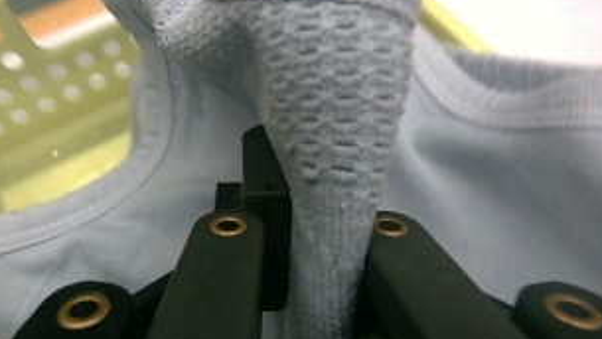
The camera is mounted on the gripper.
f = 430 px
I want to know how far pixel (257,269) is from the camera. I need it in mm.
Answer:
approx. 65 millimetres
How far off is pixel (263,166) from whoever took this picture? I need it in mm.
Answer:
approx. 89 millimetres
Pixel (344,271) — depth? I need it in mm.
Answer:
approx. 77 millimetres
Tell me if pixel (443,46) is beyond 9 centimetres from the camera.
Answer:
yes
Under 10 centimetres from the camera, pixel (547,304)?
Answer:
yes
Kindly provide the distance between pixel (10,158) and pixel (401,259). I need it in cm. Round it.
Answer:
approx. 23 centimetres
